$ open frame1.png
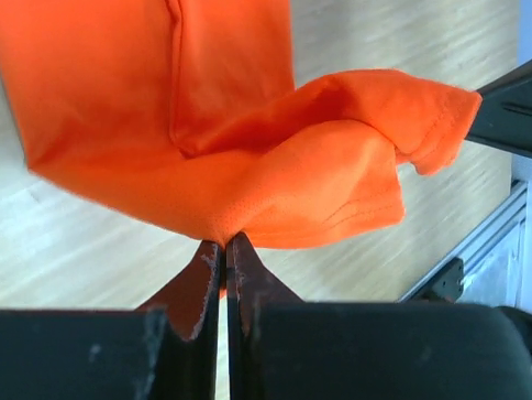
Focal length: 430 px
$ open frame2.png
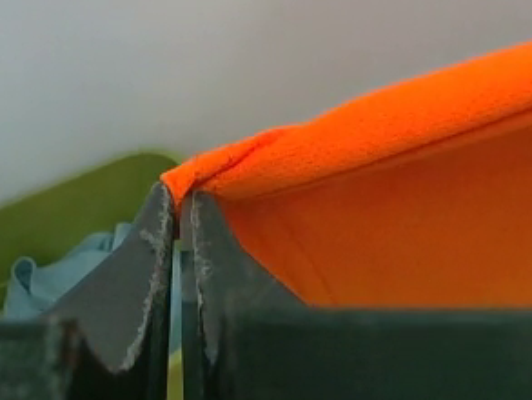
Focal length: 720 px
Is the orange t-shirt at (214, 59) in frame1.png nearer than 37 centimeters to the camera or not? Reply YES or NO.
YES
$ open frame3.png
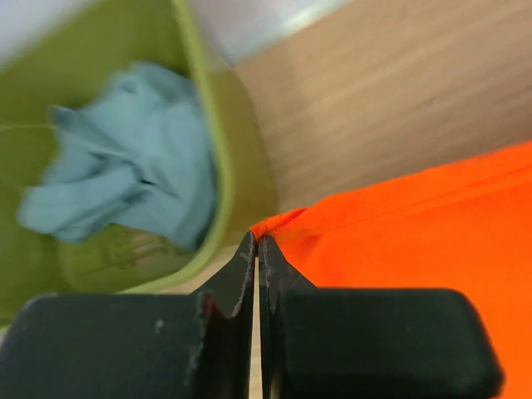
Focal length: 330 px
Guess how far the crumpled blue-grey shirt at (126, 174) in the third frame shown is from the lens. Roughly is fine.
38 centimeters
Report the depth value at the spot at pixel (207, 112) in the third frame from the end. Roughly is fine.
30 centimeters
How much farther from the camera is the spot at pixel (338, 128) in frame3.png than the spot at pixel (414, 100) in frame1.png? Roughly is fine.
19 centimeters
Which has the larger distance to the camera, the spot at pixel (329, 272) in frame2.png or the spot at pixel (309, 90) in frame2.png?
the spot at pixel (309, 90) in frame2.png
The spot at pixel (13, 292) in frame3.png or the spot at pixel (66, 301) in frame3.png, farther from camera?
the spot at pixel (13, 292) in frame3.png
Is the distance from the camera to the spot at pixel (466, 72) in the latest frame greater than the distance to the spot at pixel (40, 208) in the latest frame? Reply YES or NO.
NO
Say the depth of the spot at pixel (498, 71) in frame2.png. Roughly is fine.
15 centimeters
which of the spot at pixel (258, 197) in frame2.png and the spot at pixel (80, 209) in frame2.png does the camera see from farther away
the spot at pixel (80, 209) in frame2.png
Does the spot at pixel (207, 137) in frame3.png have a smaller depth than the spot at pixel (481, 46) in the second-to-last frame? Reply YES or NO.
YES
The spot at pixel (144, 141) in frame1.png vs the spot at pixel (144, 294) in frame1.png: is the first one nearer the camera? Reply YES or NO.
YES
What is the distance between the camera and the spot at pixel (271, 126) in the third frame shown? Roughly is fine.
41 centimeters
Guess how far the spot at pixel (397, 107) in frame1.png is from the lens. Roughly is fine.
19 centimeters
